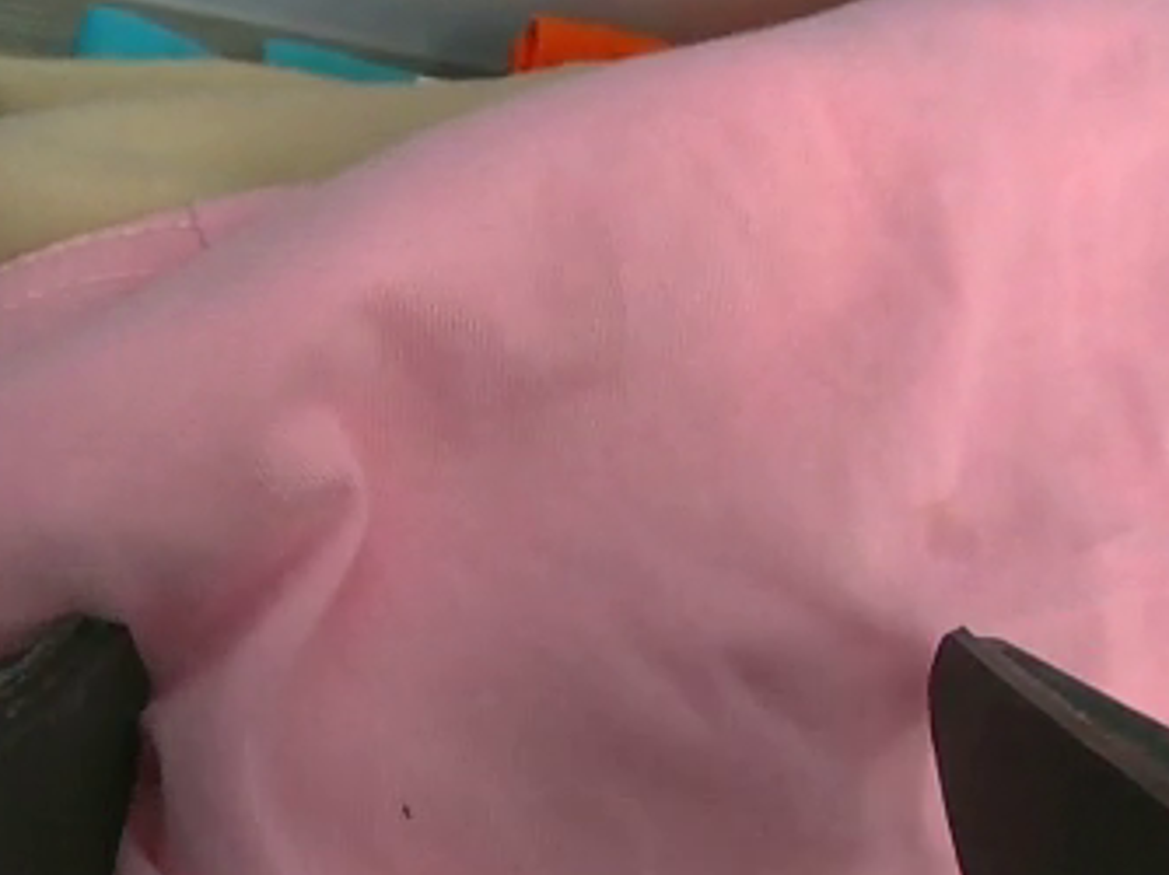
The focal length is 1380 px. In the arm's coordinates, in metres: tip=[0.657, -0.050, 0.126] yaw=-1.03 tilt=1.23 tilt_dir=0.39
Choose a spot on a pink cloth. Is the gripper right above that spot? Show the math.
Pink cloth: at (537, 484)
Spot straight below the gripper: (536, 662)
Error right in the picture ~ -0.002 m
Error up in the picture ~ 0.018 m
Picture right, in the arm's axes = (cos(yaw), sin(yaw)) = (cos(-1.03), sin(-1.03)) = (0.515, -0.857)
Picture up, in the arm's axes = (-sin(yaw), cos(yaw)) = (0.857, 0.515)
Move = error right * picture right + error up * picture up = -0.002 * (0.515, -0.857) + 0.018 * (0.857, 0.515) = (0.014, 0.011) m
New position = tip + move = (0.657, -0.050) + (0.014, 0.011) = (0.671, -0.039) m
Distance to move = sqrt(0.014**2 + 0.011**2) = 0.018 m
Lined up (within 0.02 m)? 0.018 < 0.02, so yes
